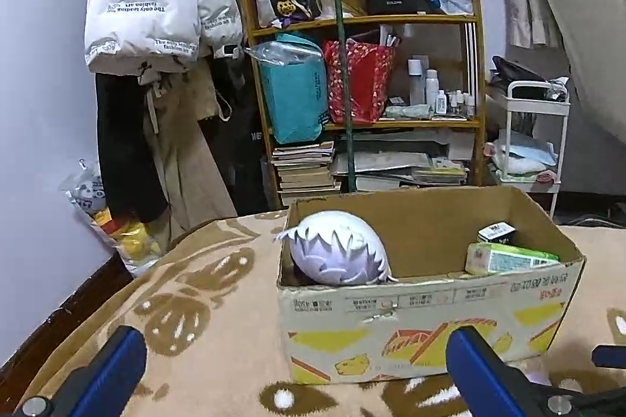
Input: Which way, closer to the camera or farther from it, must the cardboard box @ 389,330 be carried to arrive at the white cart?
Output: farther
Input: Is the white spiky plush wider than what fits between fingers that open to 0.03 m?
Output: Yes.
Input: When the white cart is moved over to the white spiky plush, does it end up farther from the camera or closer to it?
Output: closer
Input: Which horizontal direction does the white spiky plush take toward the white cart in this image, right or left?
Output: right
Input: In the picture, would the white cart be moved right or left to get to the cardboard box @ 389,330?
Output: left
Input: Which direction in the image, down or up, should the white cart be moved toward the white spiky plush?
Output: down
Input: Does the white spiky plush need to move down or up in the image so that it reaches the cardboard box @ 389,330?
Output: down
